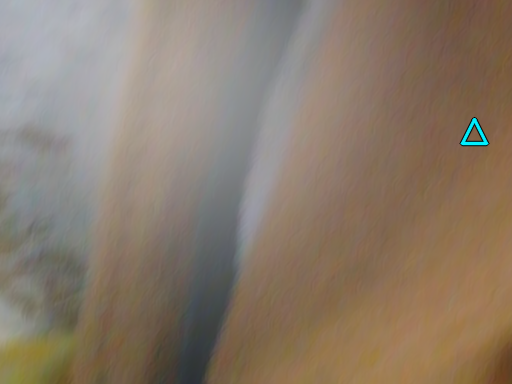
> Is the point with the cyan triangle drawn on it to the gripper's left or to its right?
Right.
